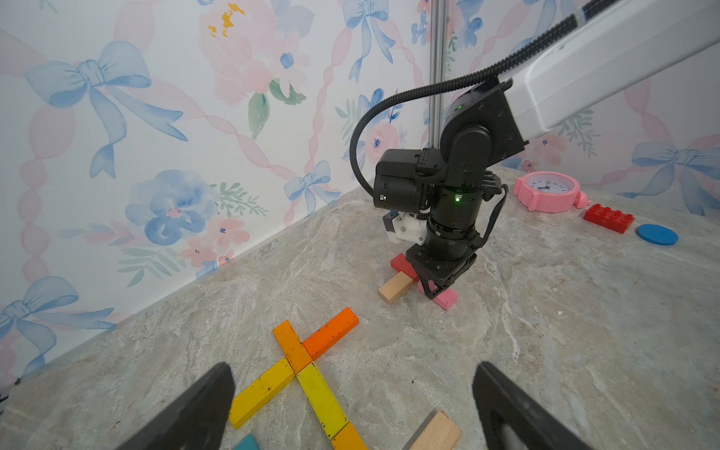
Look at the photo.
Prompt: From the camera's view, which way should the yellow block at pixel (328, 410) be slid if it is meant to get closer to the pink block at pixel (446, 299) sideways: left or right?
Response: right

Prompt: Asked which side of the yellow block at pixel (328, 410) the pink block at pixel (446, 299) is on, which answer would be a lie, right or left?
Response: left

